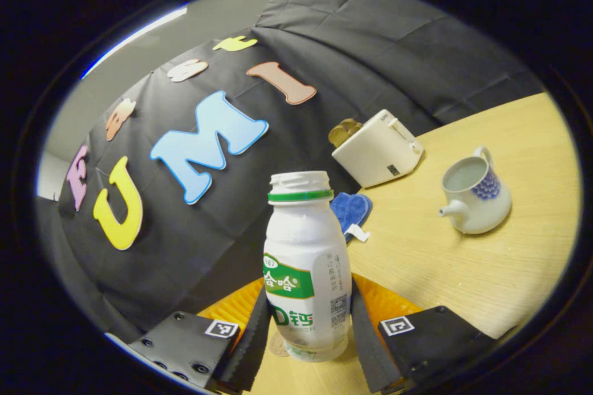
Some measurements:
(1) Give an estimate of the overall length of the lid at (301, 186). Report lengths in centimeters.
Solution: approximately 3.0 cm
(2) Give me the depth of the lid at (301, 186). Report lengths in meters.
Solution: approximately 0.092 m
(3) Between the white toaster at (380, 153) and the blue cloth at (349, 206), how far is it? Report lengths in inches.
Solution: approximately 6.8 in
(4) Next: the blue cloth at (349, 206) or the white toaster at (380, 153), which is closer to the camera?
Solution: the white toaster
